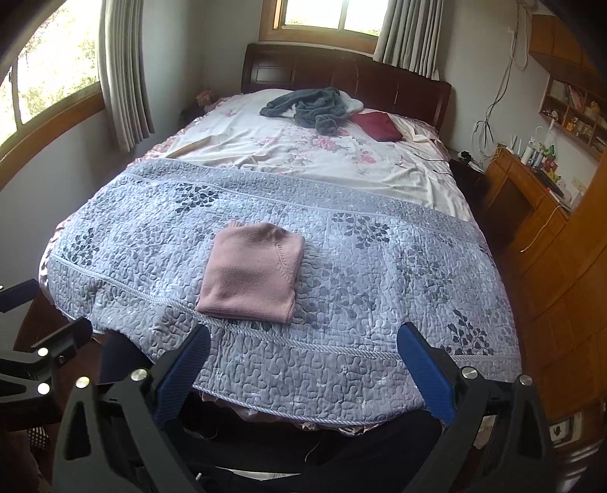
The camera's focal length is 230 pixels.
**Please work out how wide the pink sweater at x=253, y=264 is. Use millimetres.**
Around 214 millimetres

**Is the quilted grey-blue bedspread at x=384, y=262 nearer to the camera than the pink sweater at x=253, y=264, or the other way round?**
The pink sweater

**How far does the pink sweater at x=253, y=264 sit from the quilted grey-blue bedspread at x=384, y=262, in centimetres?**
Around 36.0 centimetres

